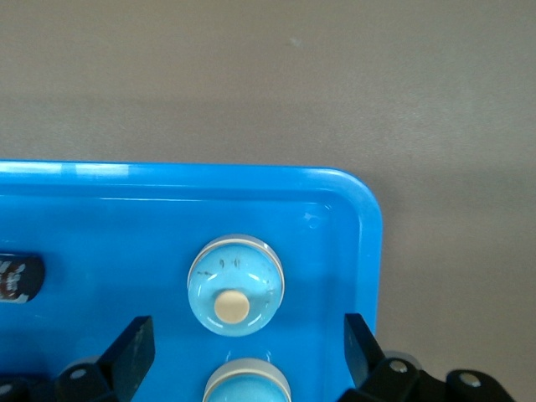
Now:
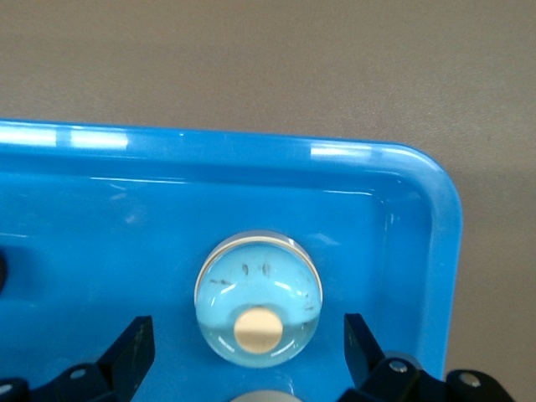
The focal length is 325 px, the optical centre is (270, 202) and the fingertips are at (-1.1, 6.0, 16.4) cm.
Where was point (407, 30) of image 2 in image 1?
[343, 77]
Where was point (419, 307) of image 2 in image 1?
[353, 285]
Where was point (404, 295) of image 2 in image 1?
[344, 277]
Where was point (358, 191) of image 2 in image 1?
[309, 201]
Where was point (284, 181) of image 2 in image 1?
[252, 196]
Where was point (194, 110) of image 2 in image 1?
[183, 144]
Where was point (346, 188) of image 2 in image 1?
[300, 199]
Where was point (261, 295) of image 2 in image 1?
[234, 282]
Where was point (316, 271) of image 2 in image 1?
[278, 263]
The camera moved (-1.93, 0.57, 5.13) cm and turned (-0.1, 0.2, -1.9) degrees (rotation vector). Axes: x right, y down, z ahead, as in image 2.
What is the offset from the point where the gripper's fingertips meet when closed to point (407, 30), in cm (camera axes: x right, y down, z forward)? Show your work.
In image 1: (343, 77)
Lens distortion: small
Without the rotation = (343, 77) rotated by (0.1, -0.2, 1.9) degrees = (346, 79)
Disparity in x = 346 - 407 = -61 px
Pixels from centre = 346 - 270 = 76 px
Depth = (focal length * move right - pixels from centre * move ahead) / disparity = (325 * (-1.93) - 76 * 5.13) / (-61) = (-627.25 - 389.88) / (-61) = -1017.13 / (-61) = 16.7 cm
Right of the camera = (x - centre x) * depth / focal length = (407 - 270) * 16.7 / 325 = 7.0 cm
Down from the camera = (y - centre y) * depth / focal length = (30 - 202) * 16.7 / 325 = -8.8 cm
From the fingertips = (right, down, depth) - fingertips = (7.0, -8.8, 16.7) - (-1.1, 6.0, 16.4) = (8.1, -14.8, 0.3) cm
Between the fingers? no
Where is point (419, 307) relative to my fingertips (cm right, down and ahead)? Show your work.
In image 1: (353, 285)
Lens distortion: small
Without the rotation = (353, 285) rotated by (0.1, -0.2, 1.9) degrees = (349, 287)
Disparity in x = 349 - 419 = -70 px
Pixels from centre = 349 - 270 = 79 px
Depth = (focal length * move right - pixels from centre * move ahead) / disparity = (325 * (-1.93) - 79 * 5.13) / (-70) = (-627.25 - 405.27) / (-70) = -1032.52 / (-70) = 14.8 cm
Right of the camera = (x - centre x) * depth / focal length = (419 - 270) * 14.8 / 325 = 6.8 cm
Down from the camera = (y - centre y) * depth / focal length = (307 - 202) * 14.8 / 325 = 4.8 cm
From the fingertips = (right, down, depth) - fingertips = (6.8, 4.8, 14.8) - (-1.1, 6.0, 16.4) = (7.9, -1.2, -1.6) cm
Between the fingers? no
